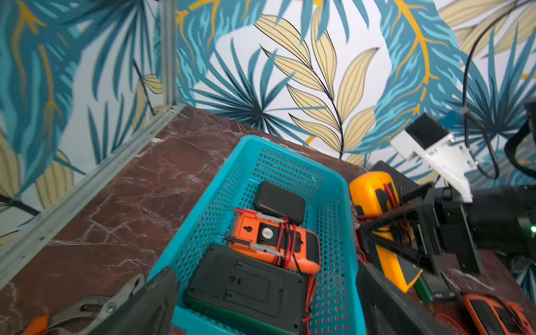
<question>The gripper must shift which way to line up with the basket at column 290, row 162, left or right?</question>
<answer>From what I can see, right.</answer>
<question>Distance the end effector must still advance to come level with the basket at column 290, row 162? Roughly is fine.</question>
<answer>Something like 34 cm.</answer>
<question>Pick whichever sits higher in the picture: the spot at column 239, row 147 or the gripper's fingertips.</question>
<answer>In the picture, the spot at column 239, row 147 appears higher than the gripper's fingertips.</answer>
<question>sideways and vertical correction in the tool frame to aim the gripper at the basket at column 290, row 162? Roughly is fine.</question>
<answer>You'd move 5 cm right and 11 cm down.</answer>
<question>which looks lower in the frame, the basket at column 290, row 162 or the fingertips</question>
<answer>In the frame, the fingertips appear lower than the basket at column 290, row 162.</answer>
